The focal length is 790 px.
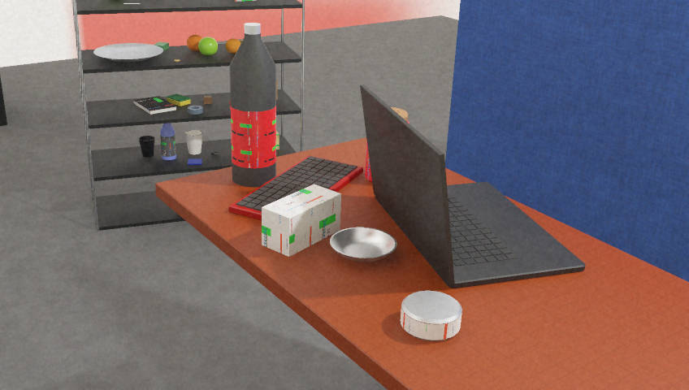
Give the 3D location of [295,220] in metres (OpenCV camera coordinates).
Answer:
(-0.080, 0.042, 1.276)

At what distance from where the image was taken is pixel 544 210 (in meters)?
1.805

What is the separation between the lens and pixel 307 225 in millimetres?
1306

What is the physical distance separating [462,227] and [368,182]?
0.899ft

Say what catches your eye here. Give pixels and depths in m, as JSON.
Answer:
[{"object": "box", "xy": [301, 219], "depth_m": 1.288}, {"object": "can", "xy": [431, 315], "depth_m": 1.079}, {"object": "keyboard", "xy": [295, 182], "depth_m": 1.535}, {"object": "laptop", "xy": [474, 210], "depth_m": 1.458}]

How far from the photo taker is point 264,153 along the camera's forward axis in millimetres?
1527

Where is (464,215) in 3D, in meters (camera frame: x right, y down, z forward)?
(0.218, 0.038, 1.434)

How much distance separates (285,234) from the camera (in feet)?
4.197

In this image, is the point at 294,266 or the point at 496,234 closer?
the point at 294,266

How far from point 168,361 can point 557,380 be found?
1652mm

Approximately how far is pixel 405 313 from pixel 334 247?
0.755ft

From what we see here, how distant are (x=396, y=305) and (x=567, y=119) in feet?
2.432

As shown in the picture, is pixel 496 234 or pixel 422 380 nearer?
pixel 422 380

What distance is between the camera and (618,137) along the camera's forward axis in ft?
5.253

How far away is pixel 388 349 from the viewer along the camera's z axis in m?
1.062

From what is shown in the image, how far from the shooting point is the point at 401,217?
1.373 meters

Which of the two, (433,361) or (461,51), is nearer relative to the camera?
(433,361)

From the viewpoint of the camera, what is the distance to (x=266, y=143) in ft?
4.991
